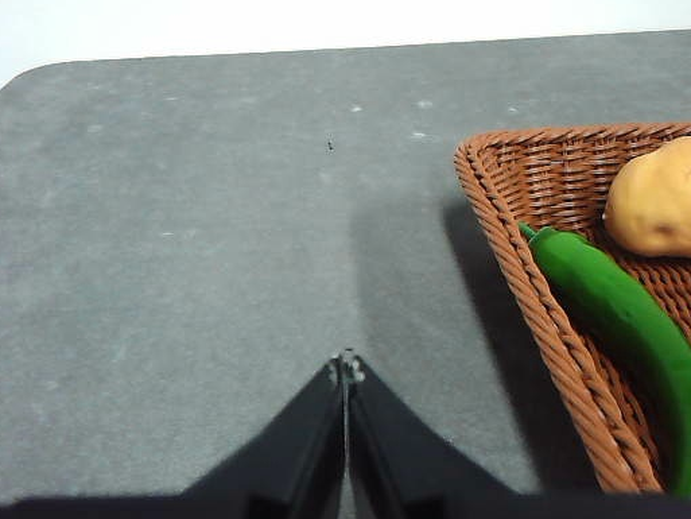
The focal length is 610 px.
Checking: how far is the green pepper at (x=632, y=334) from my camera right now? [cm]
~25.9cm
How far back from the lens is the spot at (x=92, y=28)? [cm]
~69.3cm
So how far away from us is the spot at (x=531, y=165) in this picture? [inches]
~14.6in
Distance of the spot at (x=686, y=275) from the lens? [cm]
~32.5cm
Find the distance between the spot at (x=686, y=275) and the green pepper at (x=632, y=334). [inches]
~3.6in
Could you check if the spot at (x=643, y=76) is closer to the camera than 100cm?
Yep
